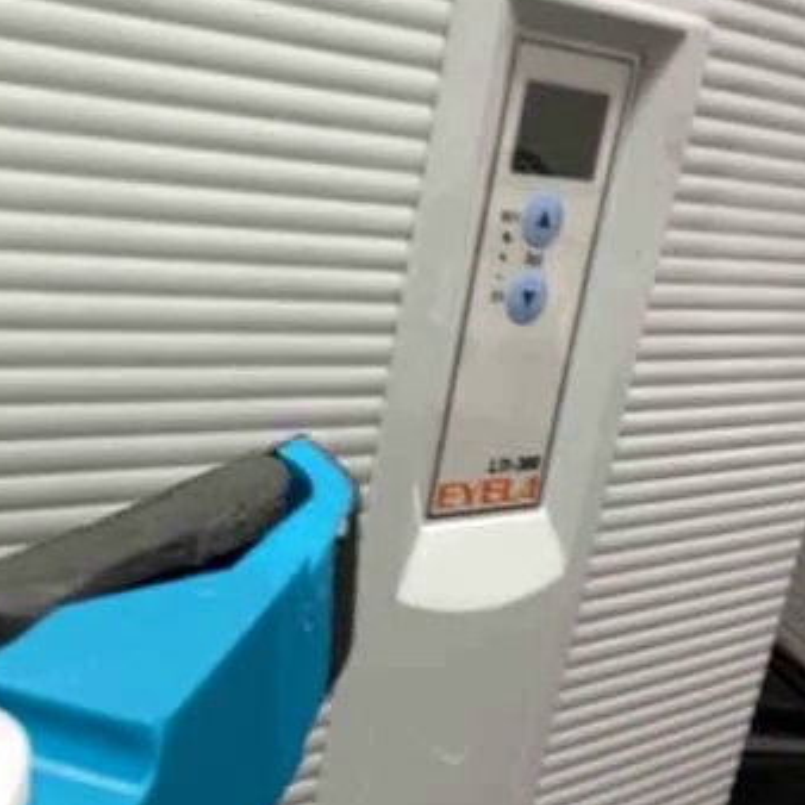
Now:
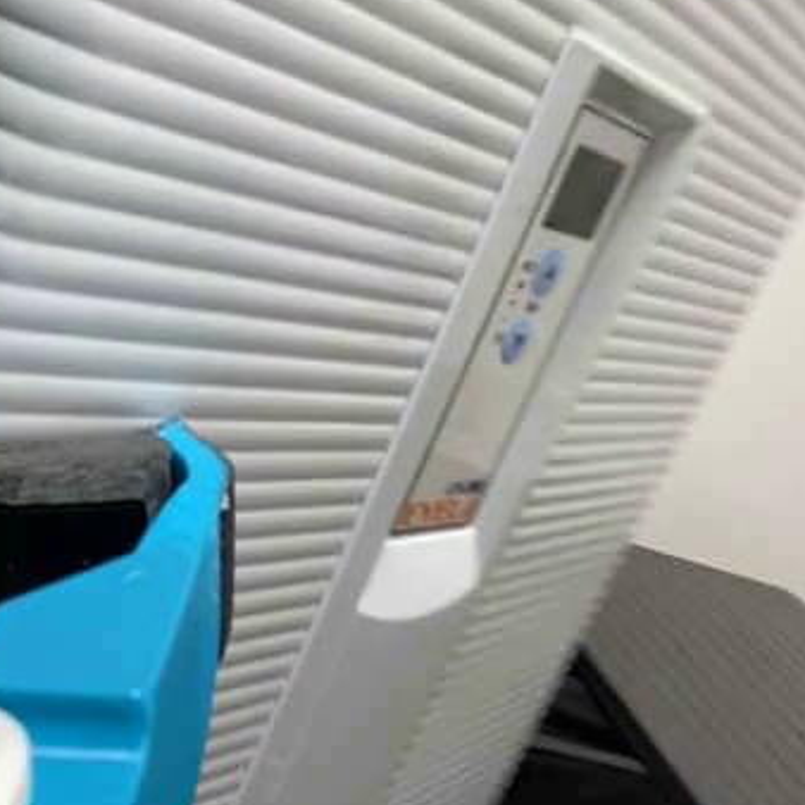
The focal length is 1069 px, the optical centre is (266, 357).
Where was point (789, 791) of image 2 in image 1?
out of view
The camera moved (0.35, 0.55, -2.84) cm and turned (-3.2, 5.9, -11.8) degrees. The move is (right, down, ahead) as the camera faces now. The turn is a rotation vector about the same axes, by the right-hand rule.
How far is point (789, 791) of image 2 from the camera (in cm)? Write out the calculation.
Match in image 1: out of view, so can't triangulate
Depth ≈ 40.8 cm
